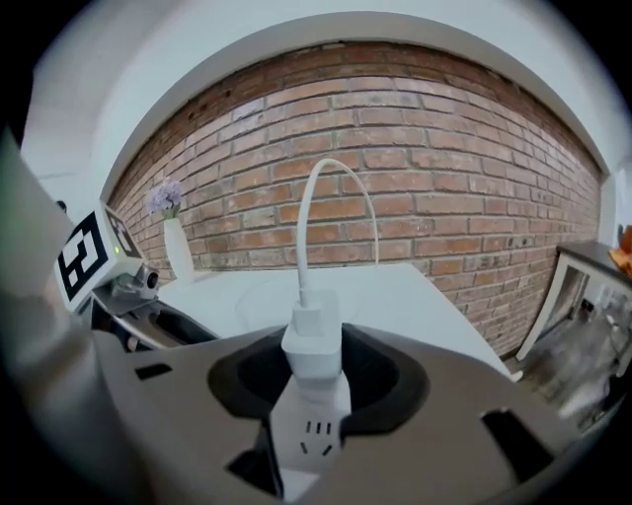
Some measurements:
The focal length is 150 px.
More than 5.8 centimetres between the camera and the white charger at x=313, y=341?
yes
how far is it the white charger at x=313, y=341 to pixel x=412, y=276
around 29.8 centimetres
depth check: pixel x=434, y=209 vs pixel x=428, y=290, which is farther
pixel x=434, y=209
